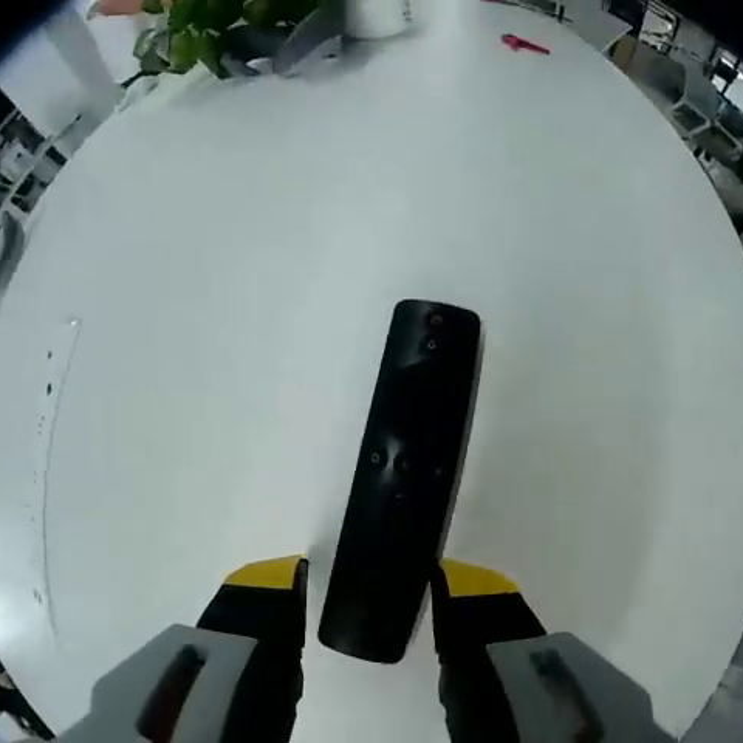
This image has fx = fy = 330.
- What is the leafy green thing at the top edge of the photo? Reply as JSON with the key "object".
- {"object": "plant"}
- What is the true 3D distance from the white table at (202, 310) to the remote at (406, 472) (cm)? Tell me briefly.
- Estimated: 14.8 cm.
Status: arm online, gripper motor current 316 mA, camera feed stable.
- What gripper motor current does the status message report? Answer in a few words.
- 316 mA
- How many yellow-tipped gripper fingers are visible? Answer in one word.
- Two
- How wide does the hand have to open to take the remote at (406, 472) (cm)? Answer in a sentence.
- I'd estimate 3.6 cm.
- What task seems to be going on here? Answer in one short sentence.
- The gripper is about to pick up a black remote control from the table.
